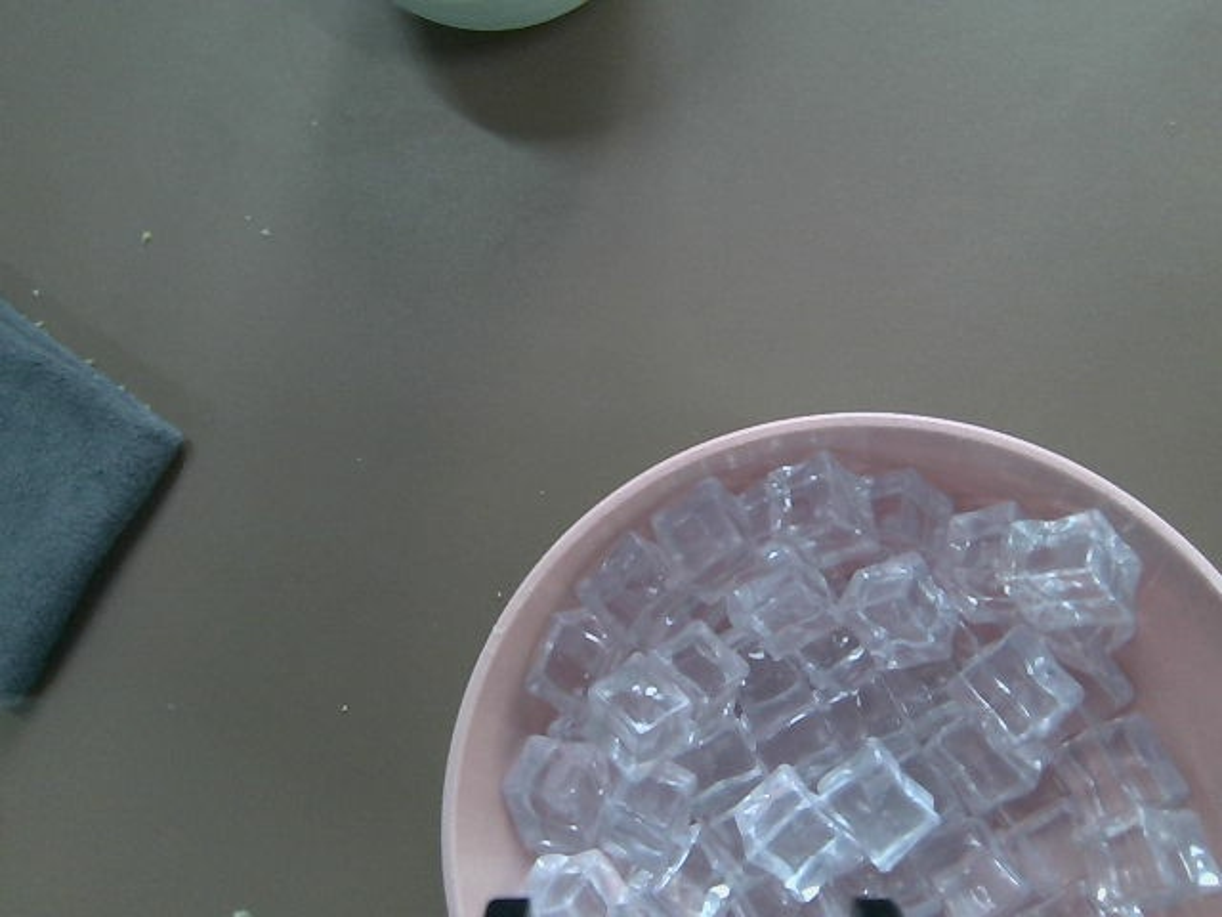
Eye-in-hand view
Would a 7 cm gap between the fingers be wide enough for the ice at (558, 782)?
Yes
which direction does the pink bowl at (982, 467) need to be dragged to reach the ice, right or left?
Left
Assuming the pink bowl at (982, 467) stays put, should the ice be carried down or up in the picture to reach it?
Up
